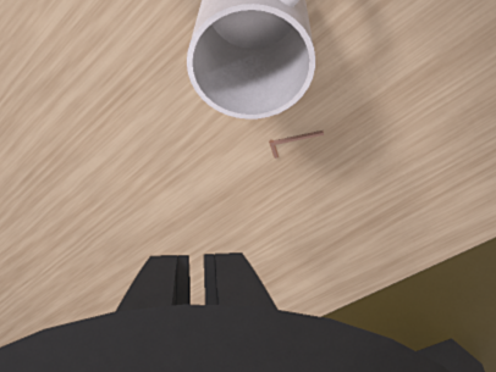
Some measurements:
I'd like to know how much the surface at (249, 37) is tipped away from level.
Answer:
0 degrees
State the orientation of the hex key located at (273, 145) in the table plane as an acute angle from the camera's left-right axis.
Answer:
16 degrees
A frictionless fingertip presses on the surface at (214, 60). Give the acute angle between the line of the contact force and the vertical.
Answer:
90 degrees
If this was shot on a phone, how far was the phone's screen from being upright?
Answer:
48 degrees
